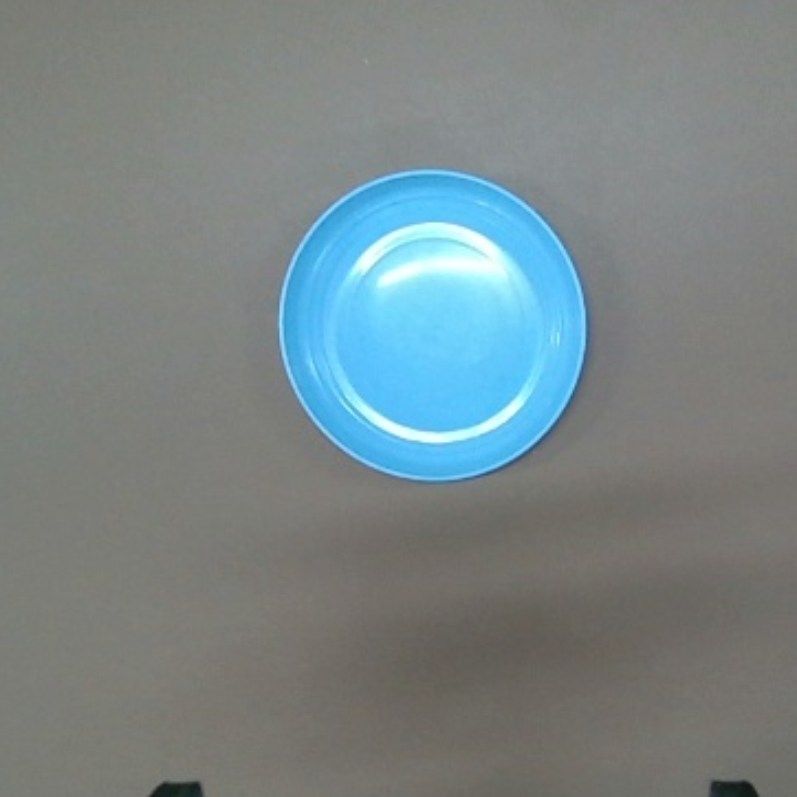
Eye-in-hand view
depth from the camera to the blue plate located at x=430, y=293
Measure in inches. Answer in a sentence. Measured from the camera, the blue plate located at x=430, y=293 is 22.1 in away.
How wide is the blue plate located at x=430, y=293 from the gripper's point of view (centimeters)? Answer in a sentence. The real-world width of the blue plate located at x=430, y=293 is close to 19.6 cm.
